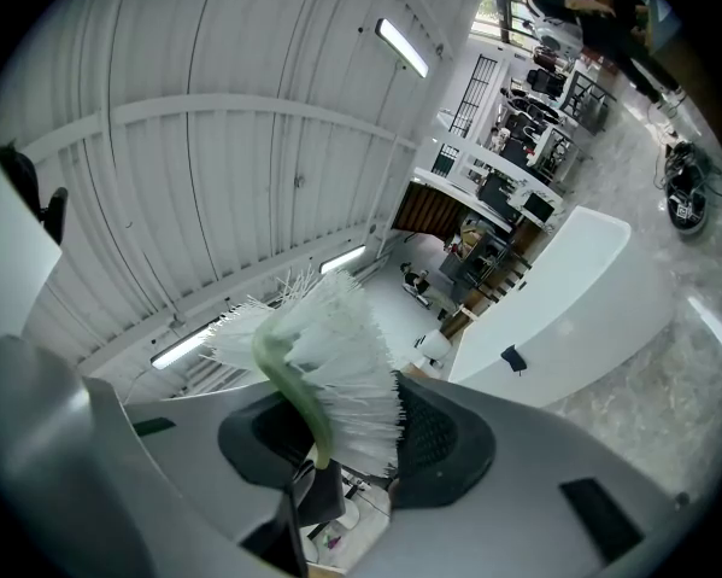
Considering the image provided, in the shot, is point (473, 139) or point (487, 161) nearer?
point (487, 161)

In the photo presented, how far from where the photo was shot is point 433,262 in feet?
17.009

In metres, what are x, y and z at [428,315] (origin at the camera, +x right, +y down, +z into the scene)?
(1.604, 0.638, 4.191)

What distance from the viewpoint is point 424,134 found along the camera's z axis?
251.1cm

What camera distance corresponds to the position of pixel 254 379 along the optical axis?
7.727ft

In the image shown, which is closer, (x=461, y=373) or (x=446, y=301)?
(x=461, y=373)

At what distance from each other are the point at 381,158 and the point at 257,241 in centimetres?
224.1

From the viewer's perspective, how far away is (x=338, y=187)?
7.395 ft

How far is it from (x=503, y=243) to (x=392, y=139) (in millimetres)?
2388

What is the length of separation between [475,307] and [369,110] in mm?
3799

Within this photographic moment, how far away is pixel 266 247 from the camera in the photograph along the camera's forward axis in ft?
6.481

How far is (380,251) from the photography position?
13.697ft

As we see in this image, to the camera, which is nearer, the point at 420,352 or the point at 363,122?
the point at 363,122

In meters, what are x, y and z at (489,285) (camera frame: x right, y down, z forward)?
(2.411, -0.049, 3.015)

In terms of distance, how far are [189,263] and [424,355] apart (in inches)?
153.12

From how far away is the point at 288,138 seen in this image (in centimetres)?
129.3

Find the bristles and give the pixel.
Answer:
(334, 360)

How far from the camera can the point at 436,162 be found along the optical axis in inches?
220.56
